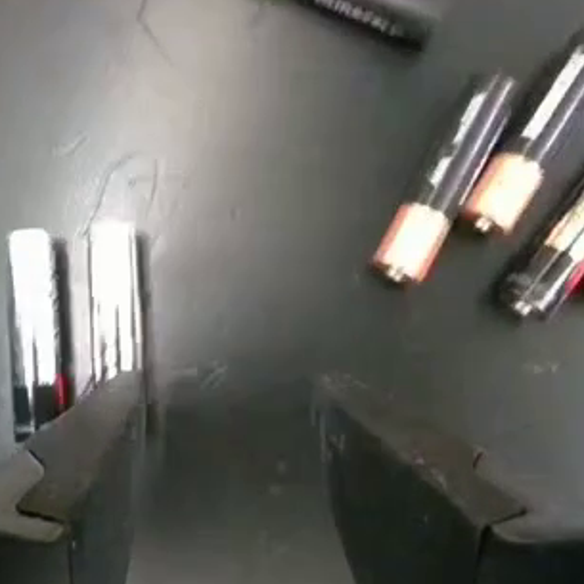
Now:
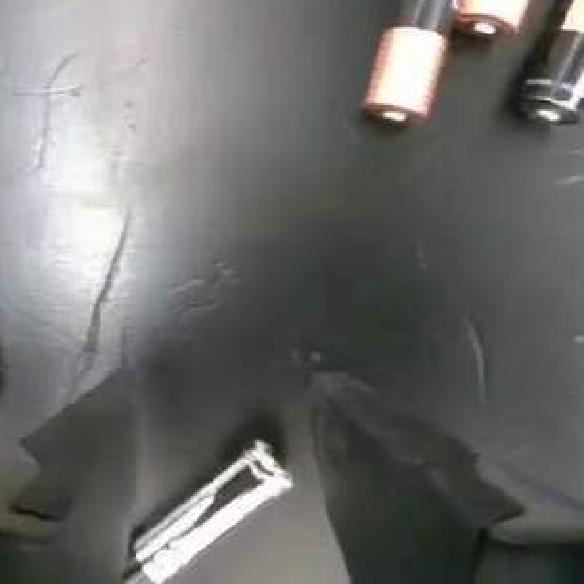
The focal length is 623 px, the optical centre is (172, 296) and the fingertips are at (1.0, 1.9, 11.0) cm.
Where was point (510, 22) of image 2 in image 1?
[503, 226]
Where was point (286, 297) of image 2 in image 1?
[268, 406]
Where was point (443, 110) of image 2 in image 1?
[435, 281]
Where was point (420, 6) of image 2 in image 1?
[434, 193]
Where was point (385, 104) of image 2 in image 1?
[389, 264]
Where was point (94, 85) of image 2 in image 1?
[149, 181]
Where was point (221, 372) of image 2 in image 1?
[210, 462]
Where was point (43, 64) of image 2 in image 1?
[108, 152]
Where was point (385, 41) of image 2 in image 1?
[401, 211]
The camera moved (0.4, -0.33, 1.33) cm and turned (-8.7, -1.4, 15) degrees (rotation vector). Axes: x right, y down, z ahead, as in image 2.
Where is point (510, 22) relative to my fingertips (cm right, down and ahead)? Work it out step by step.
Match in image 1: (503, 226)
Lens distortion: small
Corrected for the turn = (503, 226) rotated by (8.7, 1.4, -15) degrees = (493, 36)
Shift in x = 493 - 510 = -17 px
Pixels from centre = 493 - 172 = 321 px
Depth = (focal length * move right - pixels from centre * move ahead) / shift = (623 * 0.4 - 321 * 1.33) / (-17) = (249.2 - 426.93) / (-17) = -177.73 / (-17) = 10.5 cm
Right of the camera = (x - centre x) * depth / focal length = (510 - 172) * 10.5 / 623 = 5.7 cm
Down from the camera = (y - centre y) * depth / focal length = (22 - 296) * 10.5 / 623 = -4.6 cm
From the fingertips = (right, down, depth) - fingertips = (5.7, -4.6, 10.5) - (1.0, 1.9, 11.0) = (4.7, -6.5, -0.5) cm
Between the fingers? no
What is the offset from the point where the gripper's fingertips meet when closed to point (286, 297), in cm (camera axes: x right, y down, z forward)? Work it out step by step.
Match in image 1: (268, 406)
Lens distortion: small
Corrected for the turn = (268, 406) rotated by (8.7, 1.4, -15) degrees = (295, 281)
Shift in y = 281 - 297 = -16 px
Pixels from centre = 281 - 296 = -15 px
Depth = (focal length * move down - pixels from centre * move ahead) / shift = (623 * (-0.33) - (-15) * 1.33) / (-16) = (-205.59 - (-19.95)) / (-16) = -185.64 / (-16) = 11.6 cm
Right of the camera = (x - centre x) * depth / focal length = (286 - 172) * 11.6 / 623 = 2.1 cm
Down from the camera = (y - centre y) * depth / focal length = (297 - 296) * 11.6 / 623 = 0.0 cm
From the fingertips = (right, down, depth) - fingertips = (2.1, 0.0, 11.6) - (1.0, 1.9, 11.0) = (1.1, -1.9, 0.6) cm
Between the fingers? maybe
